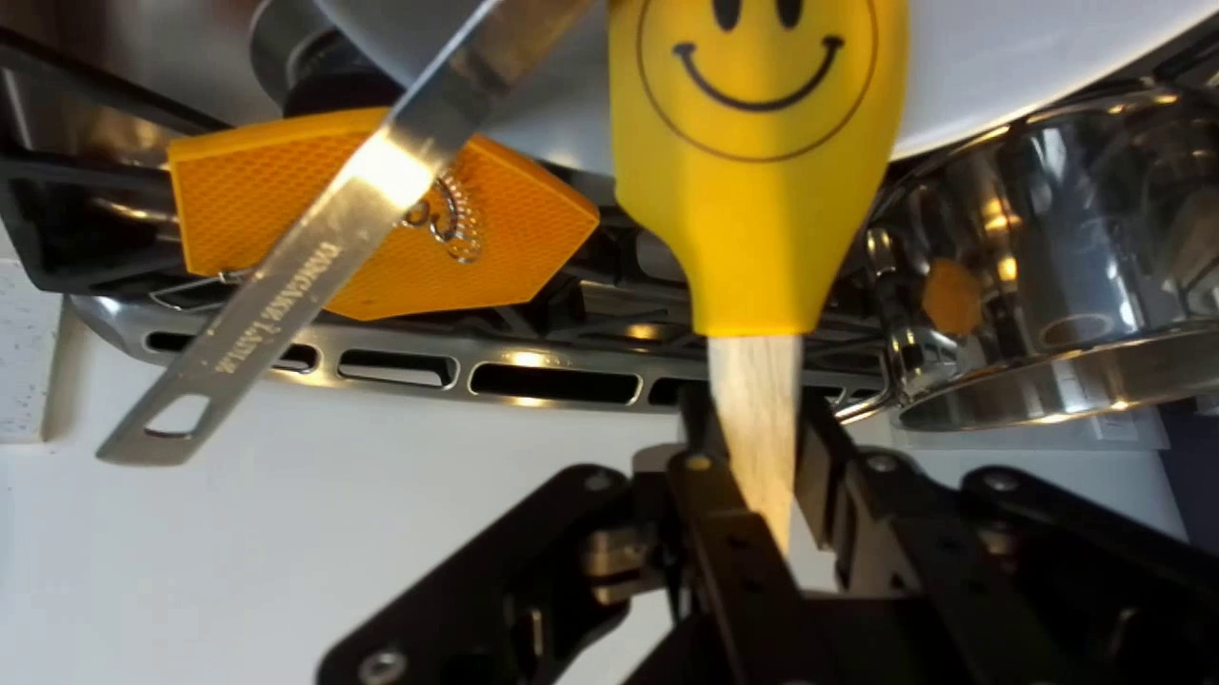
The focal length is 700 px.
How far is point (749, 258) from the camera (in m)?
0.145
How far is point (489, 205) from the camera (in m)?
0.293
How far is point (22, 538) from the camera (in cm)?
37.7
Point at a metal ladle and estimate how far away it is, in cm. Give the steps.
Pixel: (286, 284)
Opposite edges: (313, 203), (372, 254)
Size in the image = √((372 - 313)² + (254 - 203)²) = 78 px
Real size ≈ 1.7 cm
Distance from the camera = focal length · real size / size in the image = 700 · 1.7 / 78 = 15.3 cm
